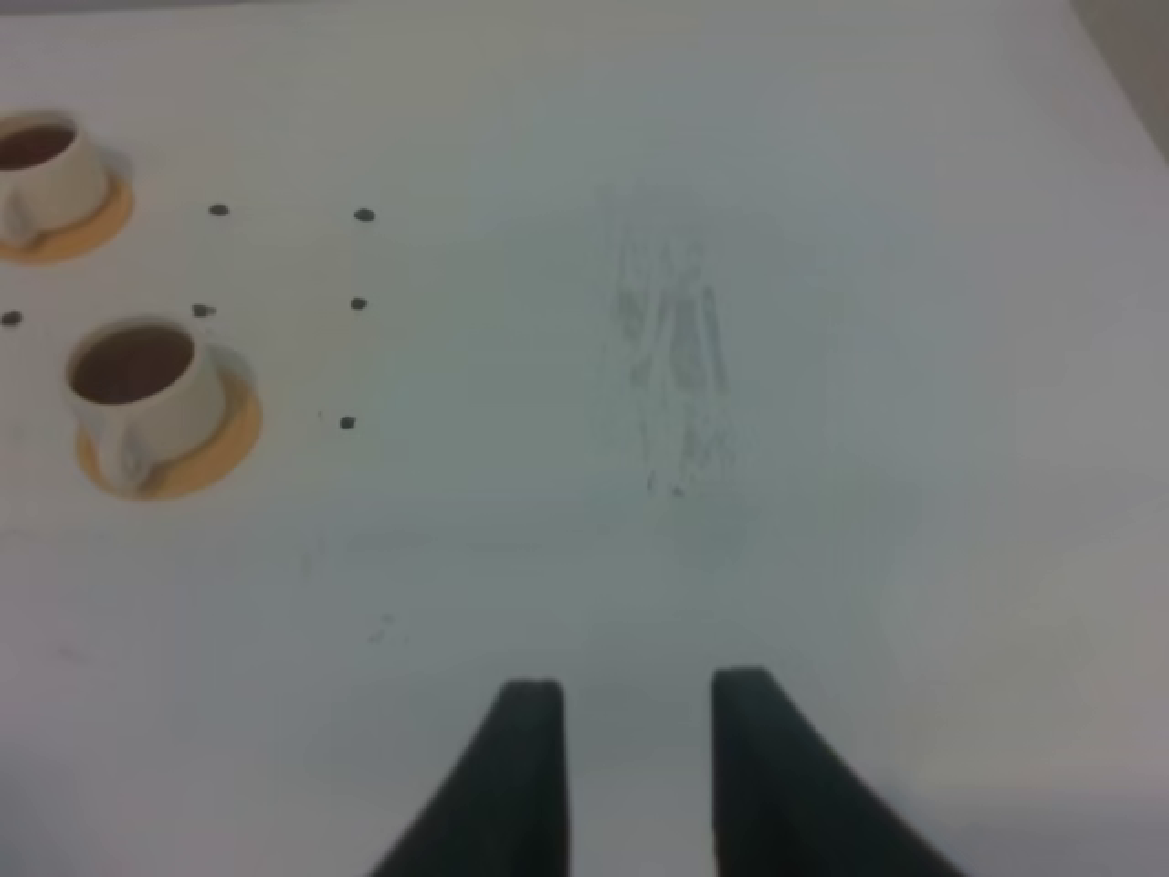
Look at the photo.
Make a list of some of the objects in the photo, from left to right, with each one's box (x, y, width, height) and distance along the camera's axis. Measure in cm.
1. white mug: [0, 111, 110, 137]; 51.9 cm
2. round tan coaster: [0, 174, 133, 91]; 53.5 cm
3. white mug: [64, 316, 162, 177]; 44.3 cm
4. round tan coaster: [75, 371, 188, 130]; 45.8 cm

